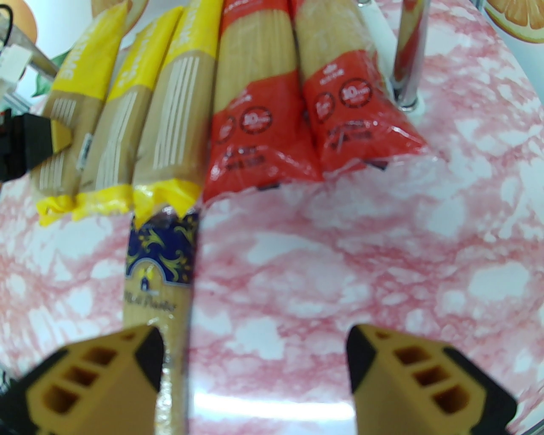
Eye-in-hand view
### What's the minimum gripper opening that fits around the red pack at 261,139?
~2.6 inches.

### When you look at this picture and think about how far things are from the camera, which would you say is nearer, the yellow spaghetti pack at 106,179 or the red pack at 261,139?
The red pack.

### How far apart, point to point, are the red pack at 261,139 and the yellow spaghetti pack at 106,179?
~5.5 inches.

